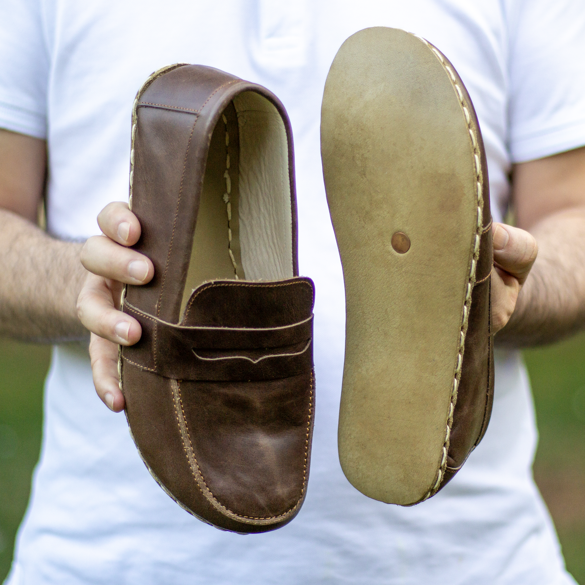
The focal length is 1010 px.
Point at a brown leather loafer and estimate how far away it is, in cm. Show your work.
Pixel: (409, 262)
Opposite edges: (398, 31), (419, 498)
Size in the image = √((419 - 398)² + (498 - 31)²) = 467 px
Physical size ≈ 28.0 cm
Distance from the camera = focal length · physical size / size in the image = 1010 · 28.0 / 467 = 60.6 cm
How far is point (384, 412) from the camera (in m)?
0.621
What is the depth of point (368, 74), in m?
0.598
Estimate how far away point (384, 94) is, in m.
0.588
